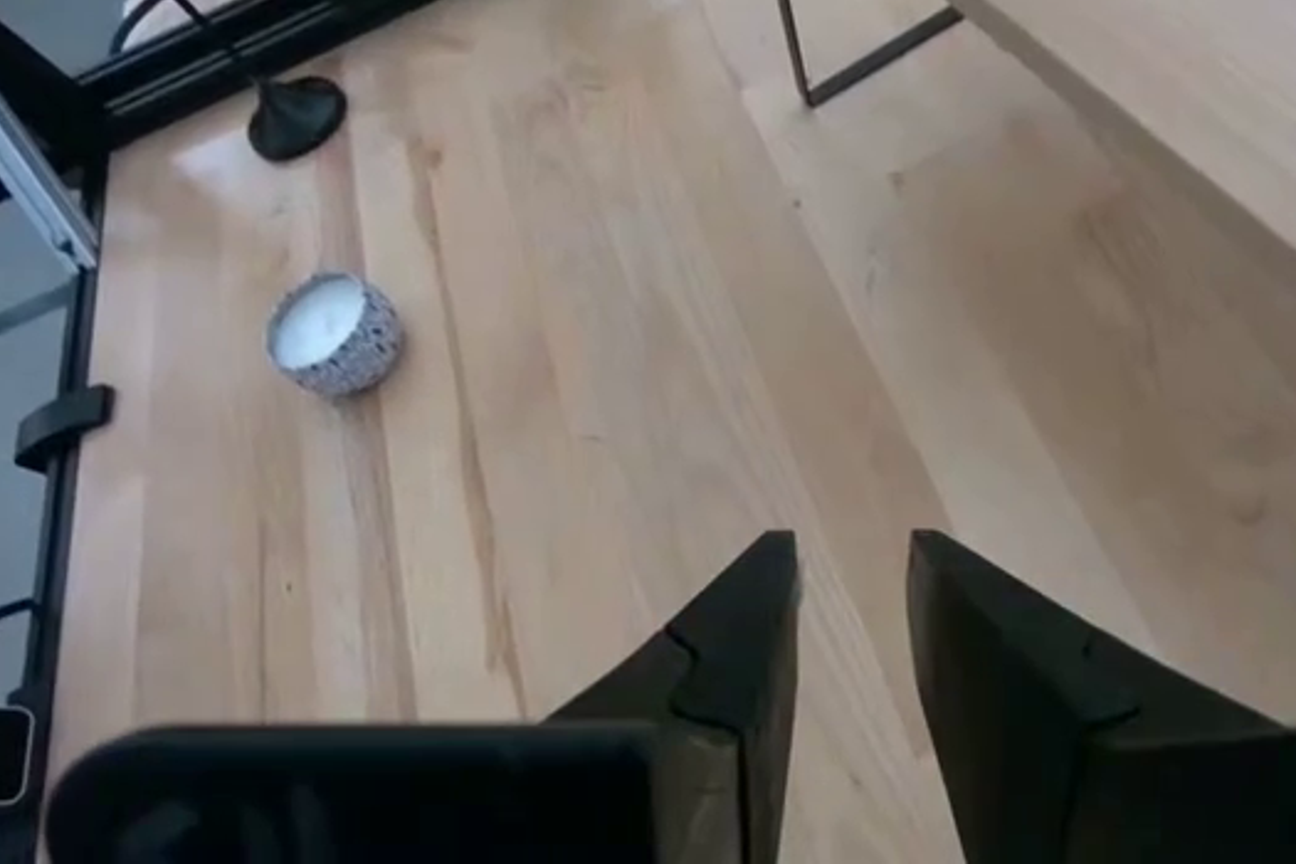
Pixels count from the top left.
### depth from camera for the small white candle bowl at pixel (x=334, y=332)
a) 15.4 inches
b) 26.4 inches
a) 15.4 inches

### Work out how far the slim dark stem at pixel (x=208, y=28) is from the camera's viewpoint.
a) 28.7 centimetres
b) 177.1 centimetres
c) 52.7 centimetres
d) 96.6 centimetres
c) 52.7 centimetres

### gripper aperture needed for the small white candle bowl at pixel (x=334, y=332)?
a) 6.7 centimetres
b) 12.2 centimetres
a) 6.7 centimetres

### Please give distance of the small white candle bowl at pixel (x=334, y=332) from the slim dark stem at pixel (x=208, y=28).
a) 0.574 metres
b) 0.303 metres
b) 0.303 metres

